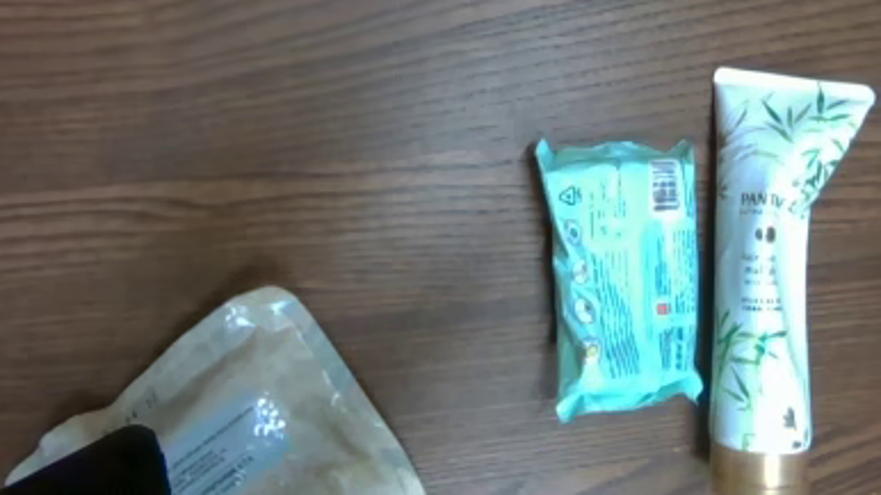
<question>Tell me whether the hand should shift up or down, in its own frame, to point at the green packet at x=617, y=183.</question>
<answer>To aim directly at the green packet at x=617, y=183, the end effector must shift, in its own frame, down.</answer>
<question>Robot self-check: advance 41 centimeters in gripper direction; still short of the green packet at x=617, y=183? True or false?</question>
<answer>false</answer>
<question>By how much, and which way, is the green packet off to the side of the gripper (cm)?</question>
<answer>The left/right gap between the gripper fingers and the green packet measures 3.5 centimeters right.</answer>
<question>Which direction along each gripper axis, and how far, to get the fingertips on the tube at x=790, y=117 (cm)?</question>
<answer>In the gripper's own frame, the offset from the fingertips to the tube at x=790, y=117 is 12.0 centimeters right, 4.7 centimeters down and 27.2 centimeters forward.</answer>
